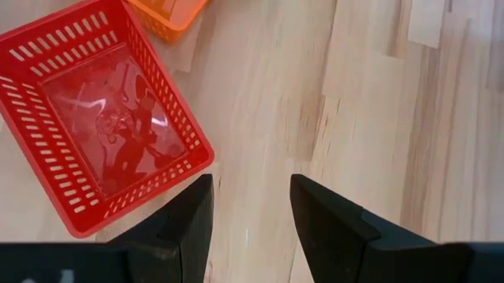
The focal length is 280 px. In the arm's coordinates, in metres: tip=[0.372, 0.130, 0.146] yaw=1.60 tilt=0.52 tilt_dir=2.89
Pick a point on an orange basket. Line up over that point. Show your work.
Orange basket: pixel (168, 2)
Where the gripper would land: (217, 179)
Gap right in the picture ≈ -0.051 m
Gap up in the picture ≈ 0.168 m
Picture right, in the arm's axes = (cos(yaw), sin(yaw)) = (cos(1.60), sin(1.60)) = (-0.029, 1.000)
Picture up, in the arm's axes = (-sin(yaw), cos(yaw)) = (-1.000, -0.029)
Move = gap right × picture right + gap up × picture up = -0.051 × (-0.029, 1.000) + 0.168 × (-1.000, -0.029) = (-0.167, -0.056) m
Target = tip + move = (0.372, 0.130) + (-0.167, -0.056) = (0.205, 0.074) m
Length of the move = √((-0.167)² + (-0.056)²) = 0.176 m
Lined up already (within 0.02 m)? 0.176 ≥ 0.02, so no
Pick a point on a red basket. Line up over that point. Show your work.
Red basket: pixel (98, 116)
Where the gripper would land: (217, 179)
Gap right in the picture ≈ -0.106 m
Gap up in the picture ≈ 0.053 m
Picture right, in the arm's axes = (cos(yaw), sin(yaw)) = (cos(1.60), sin(1.60)) = (-0.029, 1.000)
Picture up, in the arm's axes = (-sin(yaw), cos(yaw)) = (-1.000, -0.029)
Move = gap right × picture right + gap up × picture up = -0.106 × (-0.029, 1.000) + 0.053 × (-1.000, -0.029) = (-0.050, -0.108) m
Target = tip + move = (0.372, 0.130) + (-0.050, -0.108) = (0.322, 0.022) m
Length of the move = √((-0.050)² + (-0.108)²) = 0.119 m
Lined up already (within 0.02 m)? 0.119 ≥ 0.02, so no
